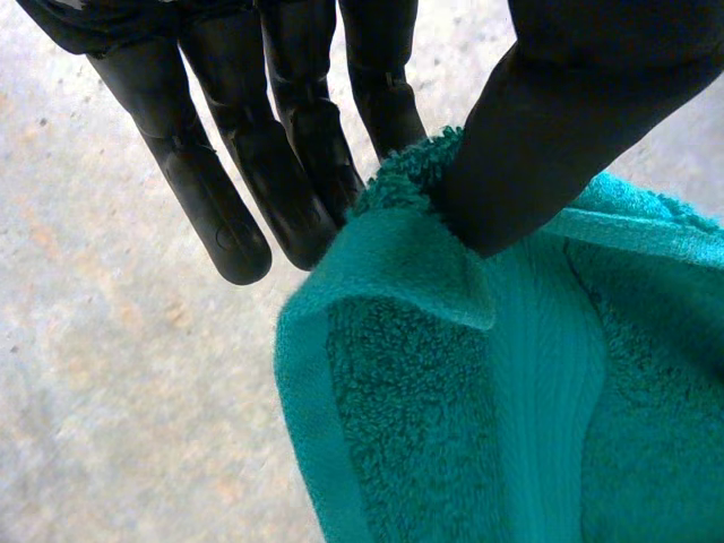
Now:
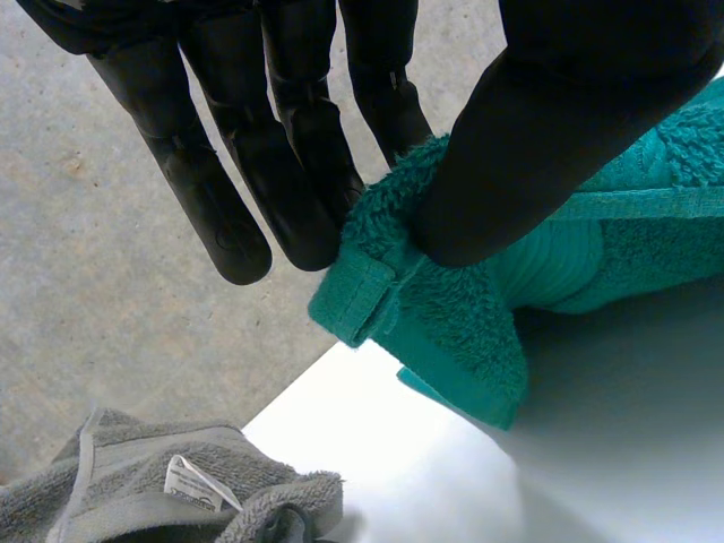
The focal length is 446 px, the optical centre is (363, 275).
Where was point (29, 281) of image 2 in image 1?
[114, 413]
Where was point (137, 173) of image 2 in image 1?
[225, 327]
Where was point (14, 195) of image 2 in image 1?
[120, 335]
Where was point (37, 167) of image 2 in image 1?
[145, 314]
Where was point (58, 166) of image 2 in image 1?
[161, 314]
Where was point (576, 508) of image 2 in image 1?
out of view
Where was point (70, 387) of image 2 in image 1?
[123, 521]
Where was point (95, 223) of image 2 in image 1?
[181, 367]
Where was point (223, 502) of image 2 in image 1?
out of view
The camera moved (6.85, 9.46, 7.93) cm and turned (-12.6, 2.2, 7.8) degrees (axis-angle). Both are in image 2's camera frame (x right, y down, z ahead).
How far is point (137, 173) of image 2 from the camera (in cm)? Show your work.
Match in image 1: (225, 327)
Lens distortion: small
Without the rotation = (225, 327) rotated by (12.6, -2.2, -7.8) degrees = (209, 248)
Shift in y = 248 - 173 = 75 px
Pixels from centre = 248 - 275 = -27 px
Depth = (focal length * move down - pixels from centre * move ahead) / shift = (446 * 9.46 - (-27) * 7.93) / 75 = (4219.16 - (-214.11)) / 75 = 4433.27 / 75 = 59.1 cm
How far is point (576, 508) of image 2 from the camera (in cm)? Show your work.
Match in image 1: out of view, so can't triangulate
Depth: about 21.5 cm
